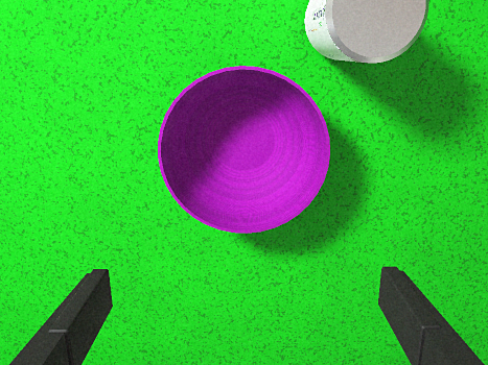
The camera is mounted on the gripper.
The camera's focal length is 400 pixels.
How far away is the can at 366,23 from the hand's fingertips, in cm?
21.4 cm.
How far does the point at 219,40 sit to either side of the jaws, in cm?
2.4 cm left.
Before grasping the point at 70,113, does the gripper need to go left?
Yes.
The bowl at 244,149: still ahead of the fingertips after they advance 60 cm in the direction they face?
No.
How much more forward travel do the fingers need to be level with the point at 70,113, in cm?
27.3 cm.
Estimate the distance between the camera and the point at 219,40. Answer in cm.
38.8 cm.
